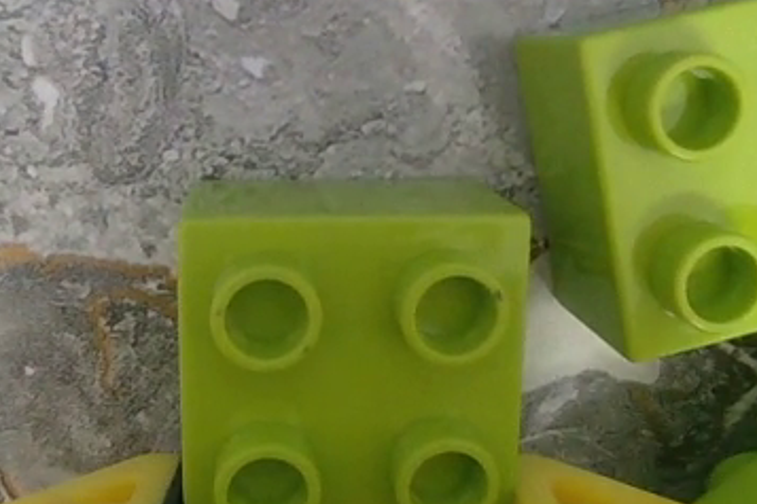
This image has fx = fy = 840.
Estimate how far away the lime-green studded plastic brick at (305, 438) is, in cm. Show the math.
True size ≈ 3.1 cm
Edges: (183, 438), (516, 438)
Size in the image = 516 - 183 = 333 px
Distance = focal length × true size / size in the image = 840 × 3.1 / 333 = 7.8 cm
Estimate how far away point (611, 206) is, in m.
0.08
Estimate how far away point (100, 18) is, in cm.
8.6
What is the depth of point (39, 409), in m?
0.09
